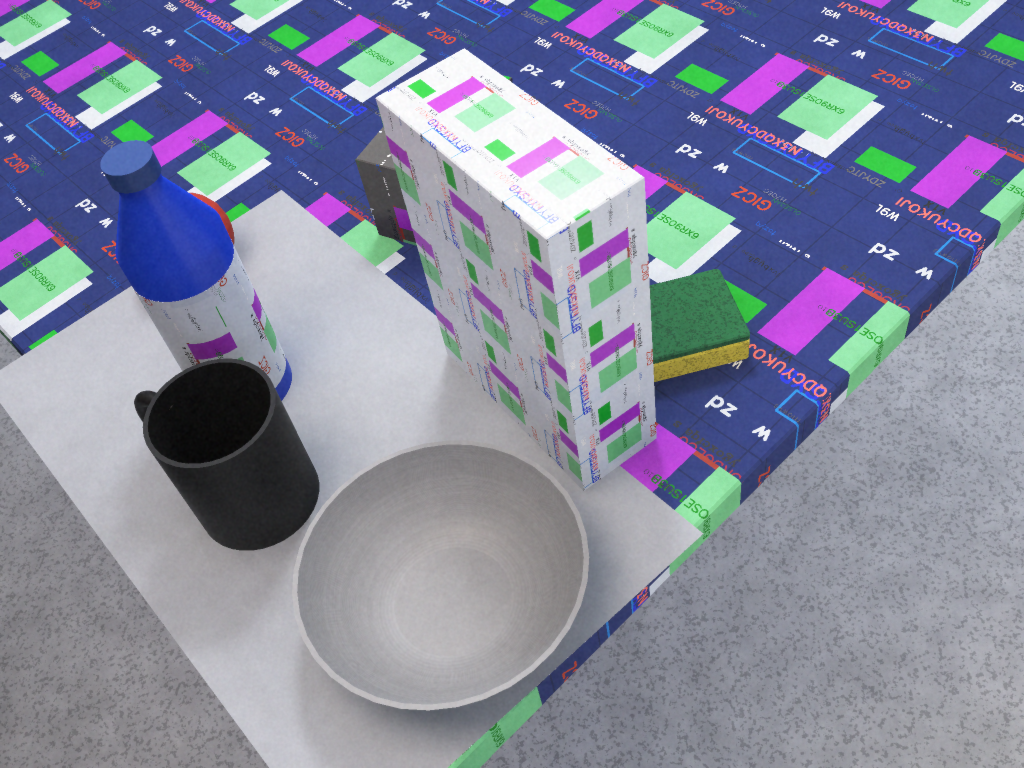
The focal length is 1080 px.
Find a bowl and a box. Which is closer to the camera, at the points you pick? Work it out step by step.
Bowl: at (440, 575), depth ≈ 64.8 cm
Box: at (530, 260), depth ≈ 53.4 cm
Compare the depths: 53.4 < 64.8
Closer to the camera: box
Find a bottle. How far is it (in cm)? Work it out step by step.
Location: (187, 269)
Edges: (140, 300), (237, 254)
Apparent size = √((237 - 140)² + (300 - 254)²) = 107 px
Physical size ≈ 6.4 cm
Distance = focal length · physical size / apparent size = 1080 · 6.4 / 107 = 64.6 cm
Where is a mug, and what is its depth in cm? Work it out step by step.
Location: (213, 427)
Edges: (187, 369), (274, 544)
Apparent size = √((274 - 187)² + (544 - 369)²) = 195 px
Physical size ≈ 12.1 cm
Distance = focal length · physical size / apparent size = 1080 · 12.1 / 195 = 67.0 cm
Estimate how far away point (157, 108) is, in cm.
98.9
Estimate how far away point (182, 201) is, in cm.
63.0
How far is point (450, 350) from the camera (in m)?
0.748
